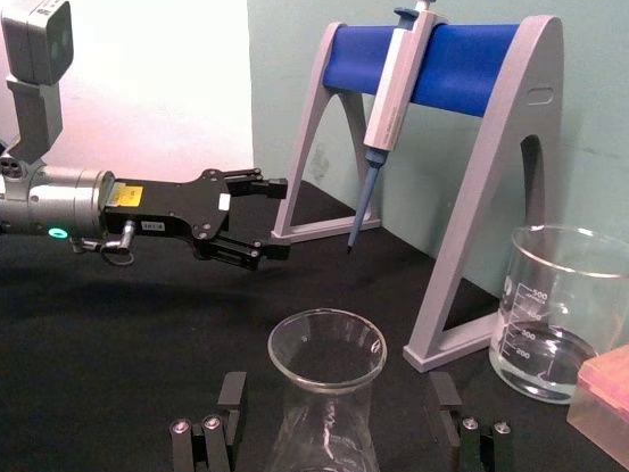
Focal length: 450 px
<question>Guess how far point [1, 336] is from the lens. Report lengths in metres. Just the number.</question>
<answer>0.401</answer>
<question>Quick one: depth of the flask at [325, 414] in metres? Just the number.</question>
<answer>0.159</answer>
<question>please estimate depth for point [619, 131]
Report lengths in metres. Just the number.</question>
<answer>0.353</answer>
